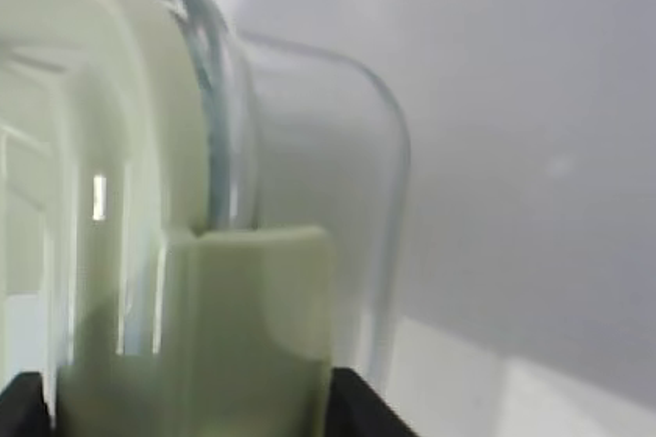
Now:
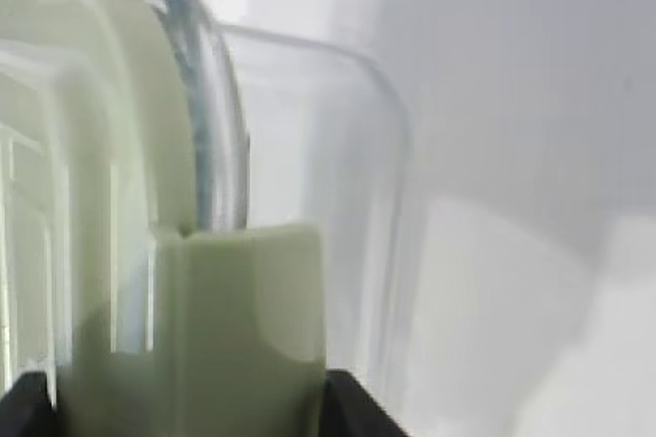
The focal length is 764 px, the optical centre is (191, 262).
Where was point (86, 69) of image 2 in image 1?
moved
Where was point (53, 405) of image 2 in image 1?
on the gripper
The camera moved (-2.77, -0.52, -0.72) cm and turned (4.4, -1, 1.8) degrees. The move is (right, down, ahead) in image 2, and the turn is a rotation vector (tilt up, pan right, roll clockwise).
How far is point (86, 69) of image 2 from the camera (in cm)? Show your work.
Match in image 1: it moved, so can't triangulate
Depth by eye ≈ 10.4 cm
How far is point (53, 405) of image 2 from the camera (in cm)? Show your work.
Match in image 1: it moves with the camera, so can't triangulate
Depth by eye ≈ 10.8 cm
